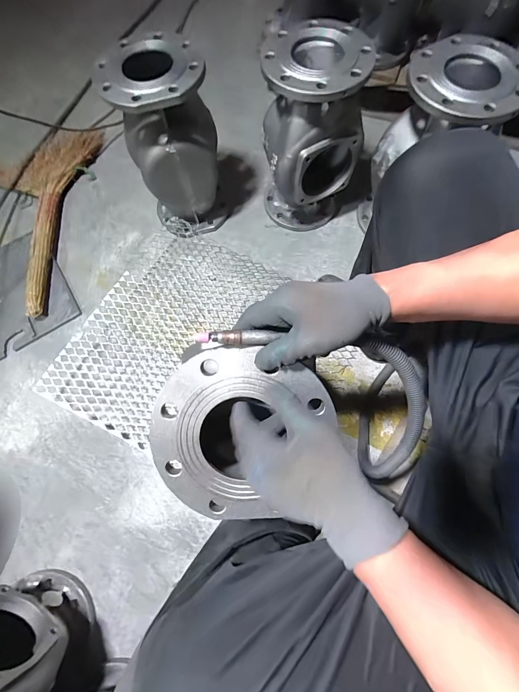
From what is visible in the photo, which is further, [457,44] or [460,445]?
[457,44]

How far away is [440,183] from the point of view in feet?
1.11

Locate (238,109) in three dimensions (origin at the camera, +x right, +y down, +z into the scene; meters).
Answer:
(-0.071, -0.809, 1.049)

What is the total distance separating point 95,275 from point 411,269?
2.766 ft

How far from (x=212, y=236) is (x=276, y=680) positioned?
0.87 meters

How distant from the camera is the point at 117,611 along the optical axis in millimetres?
612

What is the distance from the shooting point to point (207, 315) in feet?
2.64

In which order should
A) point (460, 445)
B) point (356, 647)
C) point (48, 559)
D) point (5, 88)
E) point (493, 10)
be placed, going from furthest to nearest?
point (5, 88) > point (493, 10) > point (48, 559) > point (460, 445) > point (356, 647)

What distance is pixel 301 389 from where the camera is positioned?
1.115ft

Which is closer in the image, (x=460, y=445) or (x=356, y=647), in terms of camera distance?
(x=356, y=647)

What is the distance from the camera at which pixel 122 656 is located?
0.59m

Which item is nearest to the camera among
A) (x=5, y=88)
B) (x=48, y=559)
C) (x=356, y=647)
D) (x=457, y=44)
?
(x=356, y=647)

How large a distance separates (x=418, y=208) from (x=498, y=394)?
22.8cm

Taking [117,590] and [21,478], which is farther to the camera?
[21,478]

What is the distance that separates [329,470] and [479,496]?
166mm

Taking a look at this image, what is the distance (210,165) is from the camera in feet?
2.31

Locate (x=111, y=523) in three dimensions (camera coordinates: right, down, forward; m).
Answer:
(-0.318, 0.383, 0.660)

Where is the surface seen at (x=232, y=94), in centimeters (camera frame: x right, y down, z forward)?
(-9.0, -84.3, 102.9)

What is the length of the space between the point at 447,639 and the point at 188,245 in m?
0.87

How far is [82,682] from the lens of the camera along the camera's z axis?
546 mm

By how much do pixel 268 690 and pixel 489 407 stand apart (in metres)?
0.31

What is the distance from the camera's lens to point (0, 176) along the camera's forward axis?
0.93 m

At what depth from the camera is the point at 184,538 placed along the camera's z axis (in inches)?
25.61
